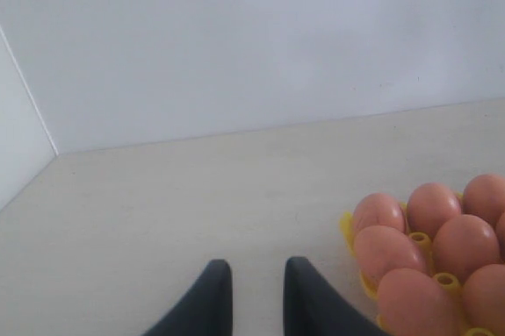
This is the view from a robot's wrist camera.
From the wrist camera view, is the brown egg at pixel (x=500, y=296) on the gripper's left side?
No.
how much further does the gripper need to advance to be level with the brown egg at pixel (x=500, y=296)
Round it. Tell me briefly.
11 centimetres more.
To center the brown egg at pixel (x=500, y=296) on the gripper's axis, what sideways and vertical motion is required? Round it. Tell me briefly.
It's 14 centimetres to the right and 7 centimetres down.
